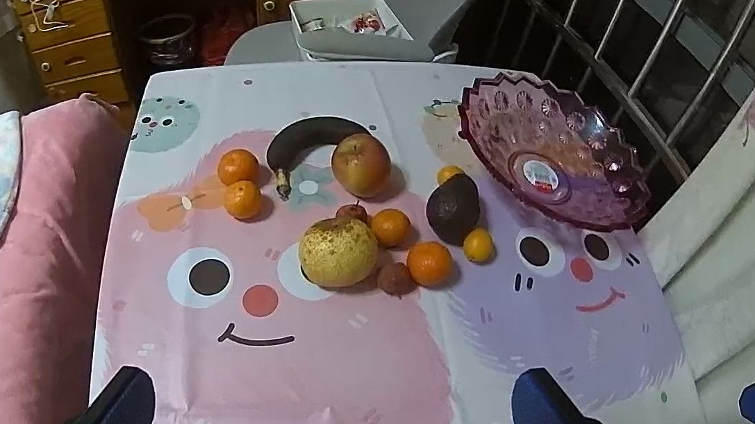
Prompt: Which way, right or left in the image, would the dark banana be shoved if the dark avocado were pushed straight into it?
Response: Left.

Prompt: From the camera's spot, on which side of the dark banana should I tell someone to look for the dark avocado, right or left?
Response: Right.

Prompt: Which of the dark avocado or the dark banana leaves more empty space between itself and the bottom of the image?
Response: The dark banana.

